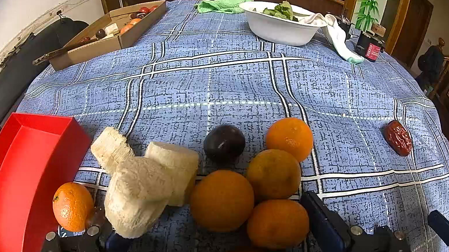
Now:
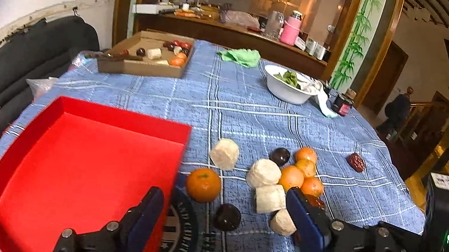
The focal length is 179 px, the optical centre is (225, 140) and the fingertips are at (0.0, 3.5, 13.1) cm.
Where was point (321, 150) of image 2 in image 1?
[335, 116]
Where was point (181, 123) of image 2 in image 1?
[65, 116]
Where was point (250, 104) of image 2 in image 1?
[204, 54]
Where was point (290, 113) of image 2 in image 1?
[274, 56]
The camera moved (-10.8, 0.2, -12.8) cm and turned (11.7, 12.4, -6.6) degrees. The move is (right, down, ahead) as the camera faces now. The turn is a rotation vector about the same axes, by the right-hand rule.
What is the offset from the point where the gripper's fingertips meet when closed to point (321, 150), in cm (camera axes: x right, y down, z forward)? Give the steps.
Same point in image 1: (335, 116)
Lens distortion: too large to triangulate
Estimated depth ≈ 30.7 cm
Right of the camera ≈ 18.5 cm
Down from the camera ≈ 1.9 cm
Offset = (right, down, depth) - fingertips = (18.5, 1.9, 30.7) - (0.0, 3.5, 13.1) = (18.5, -1.6, 17.6) cm
Between the fingers? no
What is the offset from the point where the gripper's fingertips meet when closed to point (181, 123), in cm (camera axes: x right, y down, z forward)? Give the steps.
Same point in image 1: (65, 116)
Lens distortion: too large to triangulate
Estimated depth ≈ 20.9 cm
Right of the camera = (x - centre x) * depth / focal length = (181 - 225) * 20.9 / 179 = -5.1 cm
Down from the camera = (y - centre y) * depth / focal length = (123 - 140) * 20.9 / 179 = -2.0 cm
Offset = (right, down, depth) - fingertips = (-5.1, -2.0, 20.9) - (0.0, 3.5, 13.1) = (-5.1, -5.5, 7.8) cm
Between the fingers? no
